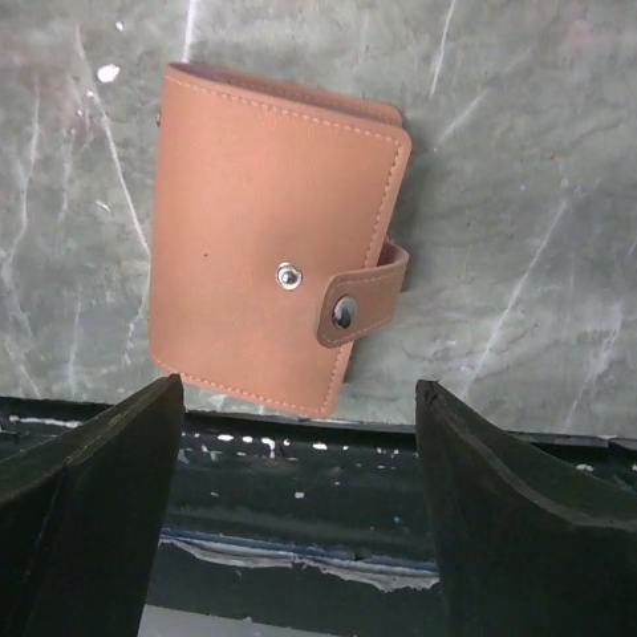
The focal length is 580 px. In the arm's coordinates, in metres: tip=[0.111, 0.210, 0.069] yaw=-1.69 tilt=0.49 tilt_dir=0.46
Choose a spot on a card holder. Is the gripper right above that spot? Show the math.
Card holder: at (276, 264)
Where the gripper would land: (321, 341)
Gap right in the image ≈ -0.020 m
Gap up in the image ≈ 0.016 m
Image right, in the arm's axes = (cos(yaw), sin(yaw)) = (cos(-1.69), sin(-1.69)) = (-0.119, -0.993)
Image up, in the arm's axes = (-sin(yaw), cos(yaw)) = (0.993, -0.119)
Move = gap right × image right + gap up × image up = -0.020 × (-0.119, -0.993) + 0.016 × (0.993, -0.119) = (0.018, 0.018) m
Target = tip + move = (0.111, 0.210) + (0.018, 0.018) = (0.129, 0.228) m
Distance to move = √(0.018² + 0.018²) = 0.025 m
Lined up (within 0.02 m)? 0.025 ≥ 0.02, so no
